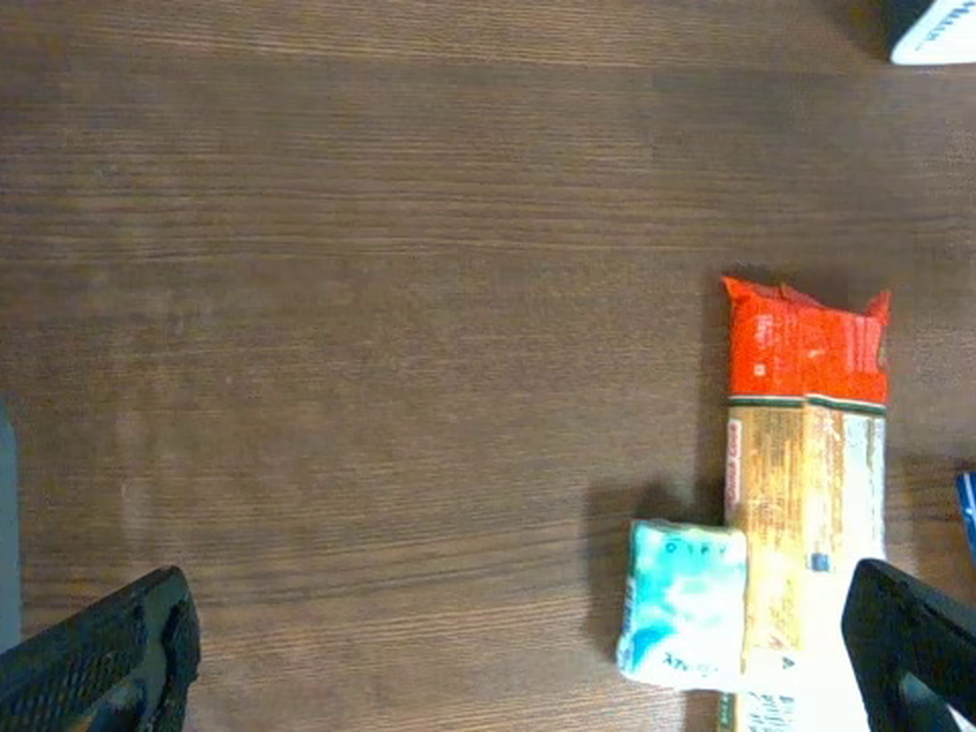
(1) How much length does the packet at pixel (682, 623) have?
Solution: Maybe 0.08 m.
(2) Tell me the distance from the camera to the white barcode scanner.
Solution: Depth: 0.37 m.
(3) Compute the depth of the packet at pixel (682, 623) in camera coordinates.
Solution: The camera is 0.31 m from the packet at pixel (682, 623).
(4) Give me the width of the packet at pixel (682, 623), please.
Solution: Best guess: 0.05 m.
